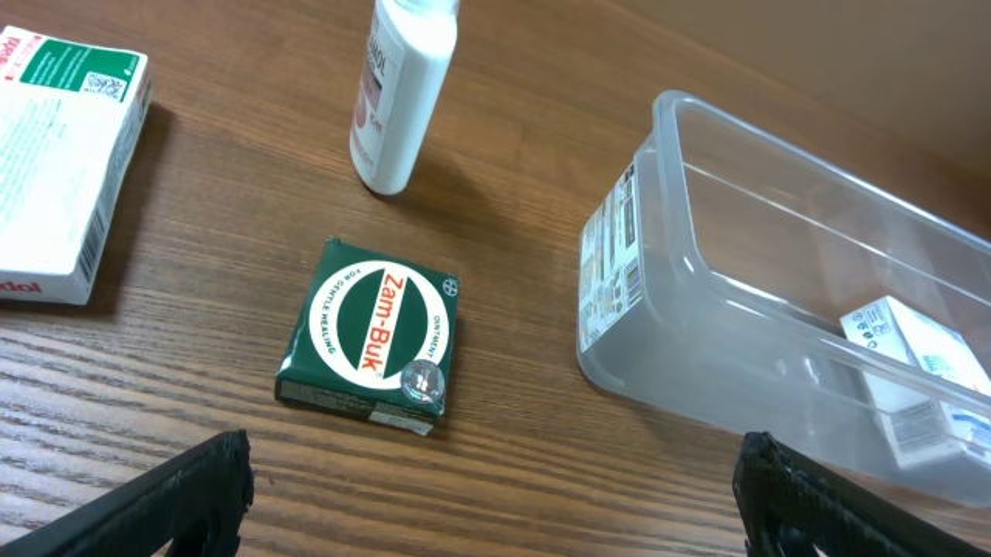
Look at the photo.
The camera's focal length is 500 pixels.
Where is the green Zam-Buk box near (366, 364) left-right relative to the gripper fingers, and how far (centimeters)? Reply in plain English. -> 4.8 cm left to line up with the green Zam-Buk box near (366, 364).
Where is the small white bottle near (397, 79) left-right relative to the gripper fingers, and how far (centimeters)? Reply in plain English. -> 4.1 cm left to line up with the small white bottle near (397, 79).
Would a 10 cm advance of the TCP along its approach vector fall short of the green Zam-Buk box near (366, 364)? -> No.
Approach-axis distance from fingertips to the small white bottle near (397, 79), please. (Unit: centimeters) Tell me briefly. -> 15.6 cm forward.
